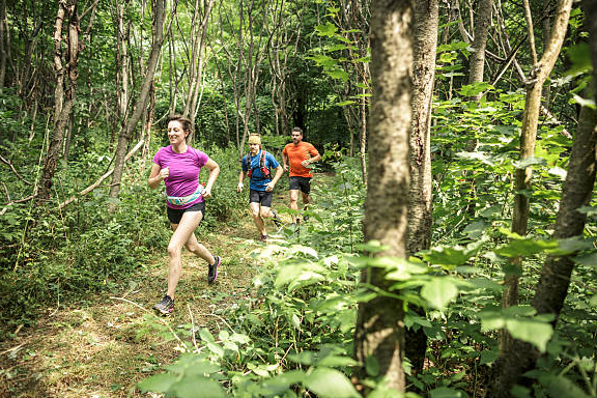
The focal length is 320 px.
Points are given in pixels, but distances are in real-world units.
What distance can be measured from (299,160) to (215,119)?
9858mm

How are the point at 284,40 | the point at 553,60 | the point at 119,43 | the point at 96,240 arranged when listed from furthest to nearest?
the point at 284,40
the point at 119,43
the point at 96,240
the point at 553,60

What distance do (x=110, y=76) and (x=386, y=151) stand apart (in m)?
10.1

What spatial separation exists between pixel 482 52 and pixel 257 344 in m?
3.42

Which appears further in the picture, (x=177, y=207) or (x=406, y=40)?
(x=177, y=207)

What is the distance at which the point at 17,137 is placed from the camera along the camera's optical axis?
22.4ft

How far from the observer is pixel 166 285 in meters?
4.30

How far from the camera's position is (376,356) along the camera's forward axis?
1.03m

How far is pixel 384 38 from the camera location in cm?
103

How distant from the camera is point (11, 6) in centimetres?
648

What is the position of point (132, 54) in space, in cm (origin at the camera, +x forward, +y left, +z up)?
(677, 352, 306)

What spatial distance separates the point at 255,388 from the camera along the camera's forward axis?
3.71 ft

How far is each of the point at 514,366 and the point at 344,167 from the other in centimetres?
217

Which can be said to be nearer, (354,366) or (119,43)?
(354,366)

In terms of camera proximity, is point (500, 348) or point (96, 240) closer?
point (500, 348)

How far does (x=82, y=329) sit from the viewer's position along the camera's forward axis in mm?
3272

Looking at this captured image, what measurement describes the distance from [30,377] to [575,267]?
12.7 feet

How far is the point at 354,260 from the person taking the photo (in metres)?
0.96

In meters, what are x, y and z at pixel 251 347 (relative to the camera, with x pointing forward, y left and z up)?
(2.00, 0.29, -0.93)

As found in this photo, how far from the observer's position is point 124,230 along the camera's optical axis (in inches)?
200

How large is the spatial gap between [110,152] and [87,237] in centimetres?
380

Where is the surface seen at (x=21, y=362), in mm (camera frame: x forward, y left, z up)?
(2702, 2303, -1355)

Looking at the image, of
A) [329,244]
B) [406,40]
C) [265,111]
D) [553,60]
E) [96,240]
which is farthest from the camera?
[265,111]
